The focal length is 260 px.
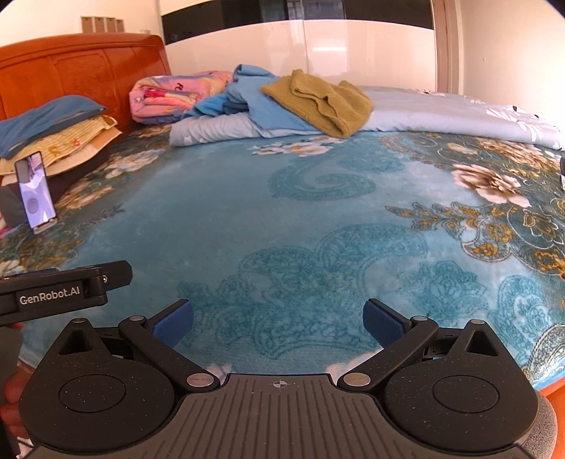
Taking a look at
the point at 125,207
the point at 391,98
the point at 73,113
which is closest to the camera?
the point at 125,207

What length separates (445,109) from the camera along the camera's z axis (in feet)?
2.012

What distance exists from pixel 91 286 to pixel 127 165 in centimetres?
65.4

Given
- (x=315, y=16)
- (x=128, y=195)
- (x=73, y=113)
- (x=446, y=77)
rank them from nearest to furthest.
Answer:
(x=128, y=195), (x=73, y=113), (x=315, y=16), (x=446, y=77)

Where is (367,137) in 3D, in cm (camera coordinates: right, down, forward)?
(20.1, -24.1, 55.3)

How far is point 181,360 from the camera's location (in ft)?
0.213

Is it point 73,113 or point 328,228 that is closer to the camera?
point 328,228

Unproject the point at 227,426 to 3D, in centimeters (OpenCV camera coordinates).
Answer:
(-1.0, 3.6, 4.3)

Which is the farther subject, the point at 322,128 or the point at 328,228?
the point at 322,128

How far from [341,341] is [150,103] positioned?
1.320 metres

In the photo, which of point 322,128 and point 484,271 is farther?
point 322,128

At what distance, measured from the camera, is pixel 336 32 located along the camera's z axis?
4.673 feet

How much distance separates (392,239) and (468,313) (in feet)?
0.352

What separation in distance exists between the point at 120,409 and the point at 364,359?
151mm

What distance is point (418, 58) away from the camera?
1.447 metres

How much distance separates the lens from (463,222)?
0.252m

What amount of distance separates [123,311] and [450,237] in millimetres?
332

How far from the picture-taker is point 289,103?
1.903ft

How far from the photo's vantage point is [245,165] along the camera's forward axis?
484 mm

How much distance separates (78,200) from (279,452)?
0.677m

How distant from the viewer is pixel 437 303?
0.181 metres

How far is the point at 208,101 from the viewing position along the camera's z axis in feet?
2.202

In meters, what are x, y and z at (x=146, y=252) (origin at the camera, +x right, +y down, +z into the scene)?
(-0.154, 0.011, 0.280)
